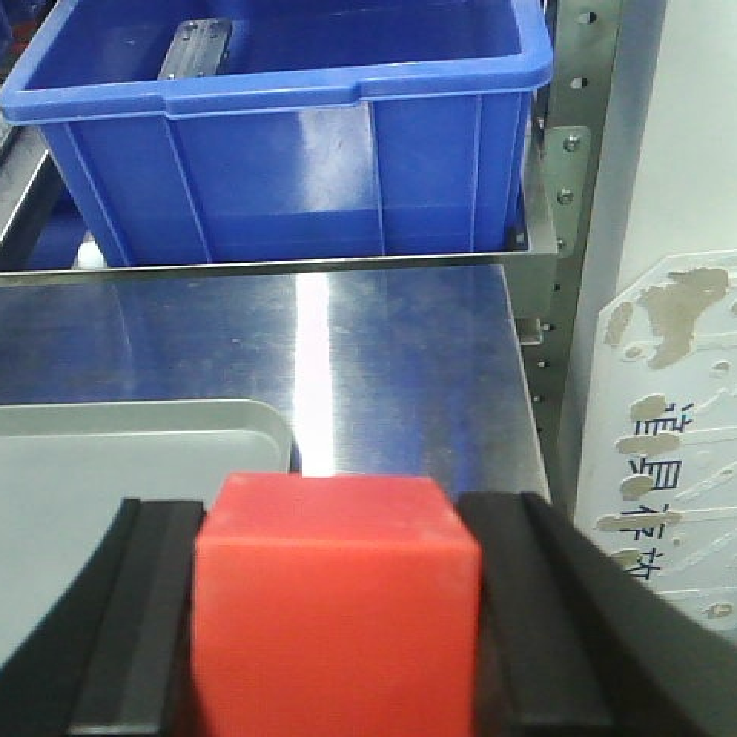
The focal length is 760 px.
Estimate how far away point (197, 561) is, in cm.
8.9
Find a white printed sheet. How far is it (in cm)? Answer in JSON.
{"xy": [713, 447], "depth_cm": 95.2}
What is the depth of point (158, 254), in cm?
57.4
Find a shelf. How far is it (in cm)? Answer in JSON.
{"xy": [298, 269], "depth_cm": 53.1}
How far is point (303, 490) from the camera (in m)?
0.104
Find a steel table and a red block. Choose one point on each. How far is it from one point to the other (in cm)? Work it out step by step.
Steel table: pixel (220, 338), depth ~ 49.4 cm
Red block: pixel (330, 614), depth ~ 8.9 cm
Offset in the image plane ~ 7.9 cm
Depth offset = 49.4 - 8.9 = 40.5 cm
Straight-line distance = sqrt(offset in the image plane**2 + depth offset**2) = sqrt(7.9**2 + 40.5**2) = 41.3 cm
